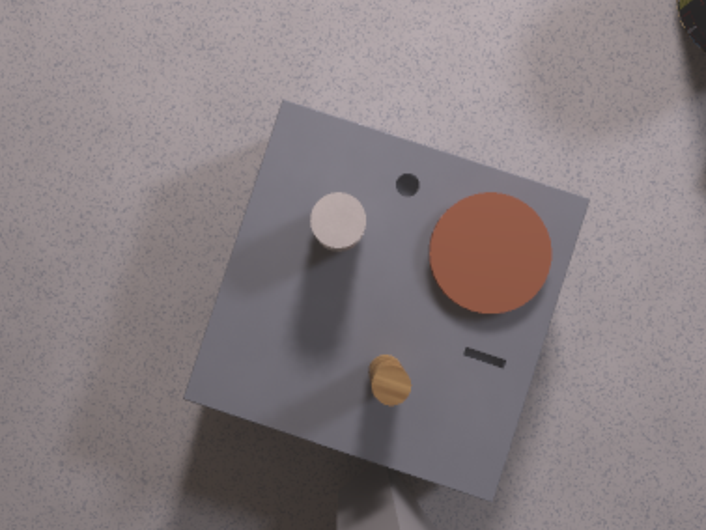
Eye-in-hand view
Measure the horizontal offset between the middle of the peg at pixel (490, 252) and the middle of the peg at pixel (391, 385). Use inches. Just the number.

2.8

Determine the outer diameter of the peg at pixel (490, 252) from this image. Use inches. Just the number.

2.1

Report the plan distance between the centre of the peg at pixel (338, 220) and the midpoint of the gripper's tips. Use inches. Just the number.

2.6

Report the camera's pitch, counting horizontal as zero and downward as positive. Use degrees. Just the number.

89

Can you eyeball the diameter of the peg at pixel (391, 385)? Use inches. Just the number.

0.6

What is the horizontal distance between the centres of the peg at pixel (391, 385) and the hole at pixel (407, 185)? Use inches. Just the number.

3.4

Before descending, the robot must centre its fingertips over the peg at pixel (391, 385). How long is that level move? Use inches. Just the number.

1.1

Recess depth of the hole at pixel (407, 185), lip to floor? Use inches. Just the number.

0.3

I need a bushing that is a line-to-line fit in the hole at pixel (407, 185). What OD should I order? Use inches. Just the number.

0.4

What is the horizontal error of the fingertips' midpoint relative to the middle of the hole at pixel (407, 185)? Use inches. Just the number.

3.6

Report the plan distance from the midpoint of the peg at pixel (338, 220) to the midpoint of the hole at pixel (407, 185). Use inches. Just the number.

1.4

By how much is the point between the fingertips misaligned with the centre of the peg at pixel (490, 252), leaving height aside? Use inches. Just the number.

3.6

